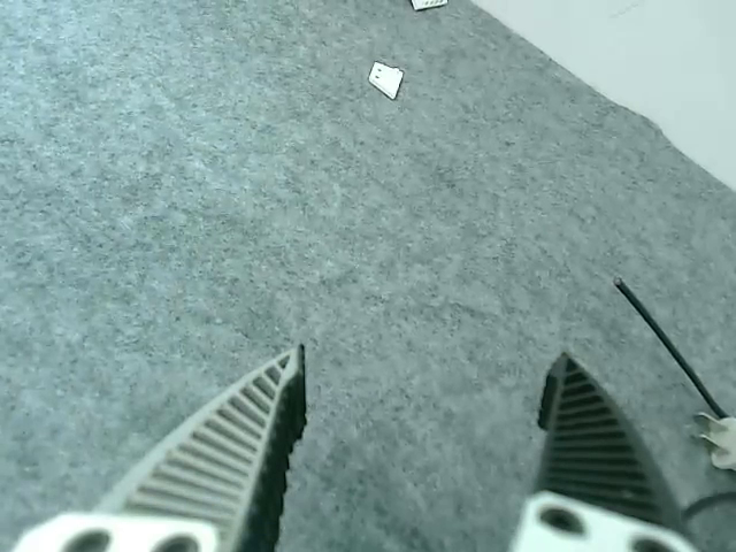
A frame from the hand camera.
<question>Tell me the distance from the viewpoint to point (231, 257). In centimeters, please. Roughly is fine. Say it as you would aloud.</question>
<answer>Twenty centimetres</answer>
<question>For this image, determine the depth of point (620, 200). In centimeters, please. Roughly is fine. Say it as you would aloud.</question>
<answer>Twenty-eight centimetres</answer>
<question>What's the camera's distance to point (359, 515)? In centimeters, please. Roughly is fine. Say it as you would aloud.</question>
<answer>Seventeen centimetres</answer>
